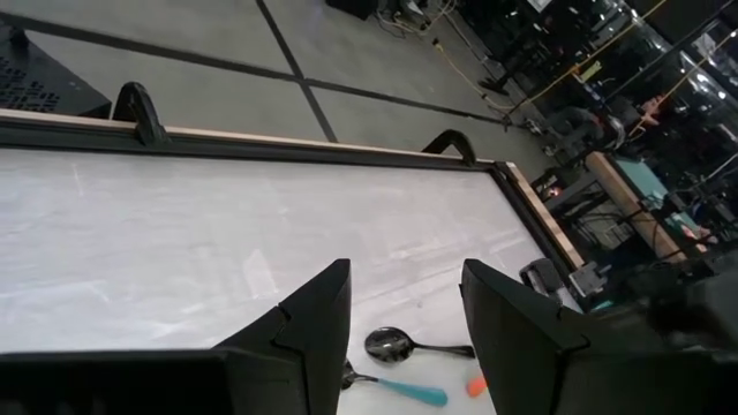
(1) Is the teal-handled spoon @ column 431, row 395 on the left or right of the gripper as seen in the photo?
Solution: right
(2) Give me the range from the camera to the teal-handled spoon @ column 431, row 395.
Solution: roughly 39.7 centimetres
(3) How far are the gripper fingertips from the black spoon @ column 390, row 346?
Solution: roughly 31.7 centimetres
(4) For the gripper to line up with the teal-handled spoon @ column 431, row 395, what vertical move in the end effector's frame is needed?
Solution: down: 26.6 centimetres
